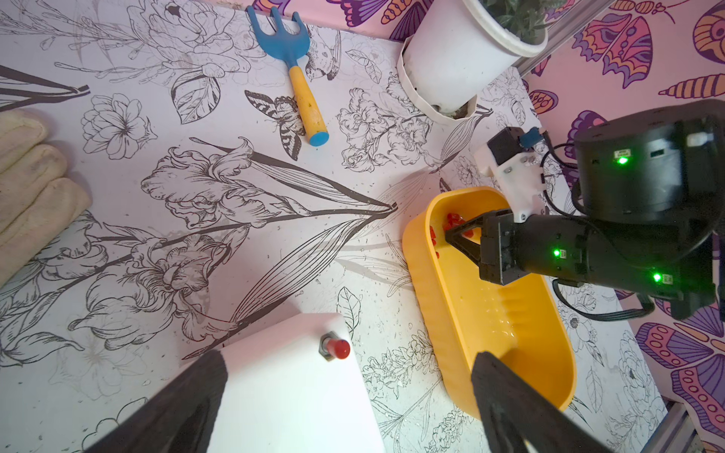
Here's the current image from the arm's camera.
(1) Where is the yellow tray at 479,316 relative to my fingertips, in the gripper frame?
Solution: 17.7 centimetres to the right; 17.6 centimetres down; 19.2 centimetres forward
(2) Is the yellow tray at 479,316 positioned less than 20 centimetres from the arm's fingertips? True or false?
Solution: false
